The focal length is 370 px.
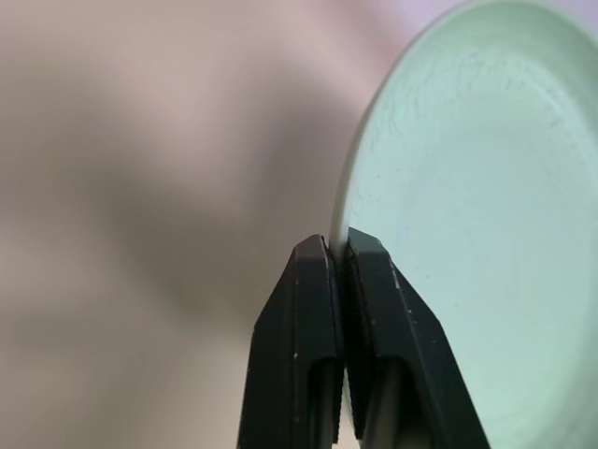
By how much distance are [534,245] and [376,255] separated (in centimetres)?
11.0

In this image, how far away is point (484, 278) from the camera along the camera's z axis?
133 millimetres

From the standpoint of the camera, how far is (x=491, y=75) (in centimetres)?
14.0

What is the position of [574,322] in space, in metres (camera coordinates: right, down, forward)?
(0.122, 0.043, 0.158)

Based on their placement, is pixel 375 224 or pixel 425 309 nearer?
pixel 425 309

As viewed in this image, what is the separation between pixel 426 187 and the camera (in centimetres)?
12.5

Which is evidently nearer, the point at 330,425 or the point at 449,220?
the point at 330,425

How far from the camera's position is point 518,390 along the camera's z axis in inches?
5.62

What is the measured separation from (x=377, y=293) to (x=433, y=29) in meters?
0.094

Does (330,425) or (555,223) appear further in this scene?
(555,223)

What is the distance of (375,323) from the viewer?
64 millimetres

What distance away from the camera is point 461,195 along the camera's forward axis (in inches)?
5.21

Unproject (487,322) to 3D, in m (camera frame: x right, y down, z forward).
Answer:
(0.071, 0.036, 0.133)

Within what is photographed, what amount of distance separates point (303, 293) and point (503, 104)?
12.7cm

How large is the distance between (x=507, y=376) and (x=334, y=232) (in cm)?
10.7

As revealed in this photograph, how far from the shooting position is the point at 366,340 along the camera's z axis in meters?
0.063

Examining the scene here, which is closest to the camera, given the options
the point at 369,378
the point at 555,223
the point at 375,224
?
the point at 369,378

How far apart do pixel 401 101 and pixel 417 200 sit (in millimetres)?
33

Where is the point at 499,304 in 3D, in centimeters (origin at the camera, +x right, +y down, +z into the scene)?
(7.7, 3.0, 13.7)

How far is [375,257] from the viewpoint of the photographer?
7.7 centimetres

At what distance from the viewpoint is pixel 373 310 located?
6.6cm

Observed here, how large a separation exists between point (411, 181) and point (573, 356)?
4.49 inches

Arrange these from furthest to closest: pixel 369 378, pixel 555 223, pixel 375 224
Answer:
pixel 555 223 → pixel 375 224 → pixel 369 378
